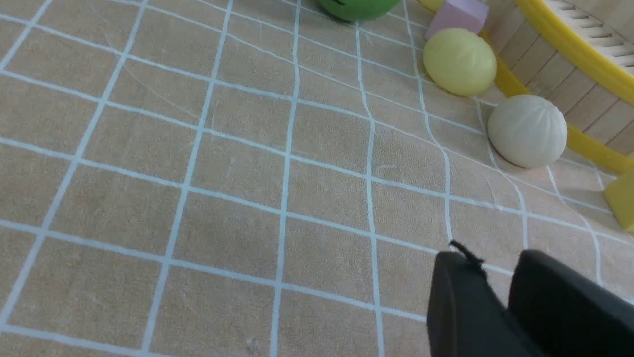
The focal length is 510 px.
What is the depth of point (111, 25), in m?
0.286
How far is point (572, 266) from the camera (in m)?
0.296
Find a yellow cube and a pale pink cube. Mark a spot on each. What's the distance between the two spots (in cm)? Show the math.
Yellow cube: at (629, 192), depth ≈ 34.9 cm
Pale pink cube: at (462, 11), depth ≈ 39.6 cm
Difference across the image ≈ 16.7 cm
Depth difference = 39.6 - 34.9 = 4.7 cm
Distance = √(difference across the image² + depth difference²) = √(16.7² + 4.7²) = 17.3 cm
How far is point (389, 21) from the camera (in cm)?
41.6
